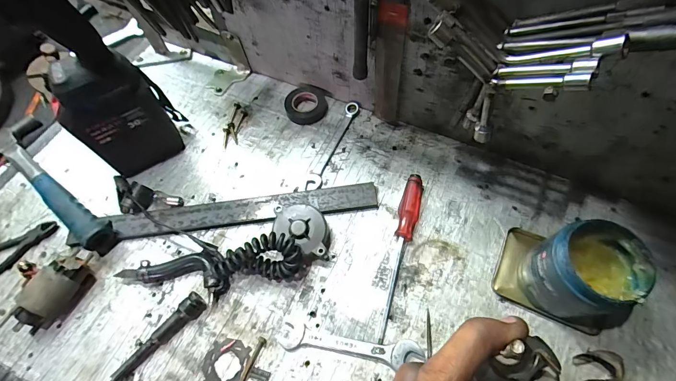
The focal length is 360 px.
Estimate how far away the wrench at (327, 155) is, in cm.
55.5
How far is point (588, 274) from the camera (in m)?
0.34
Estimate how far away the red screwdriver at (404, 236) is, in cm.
46.5
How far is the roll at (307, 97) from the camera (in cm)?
59.3
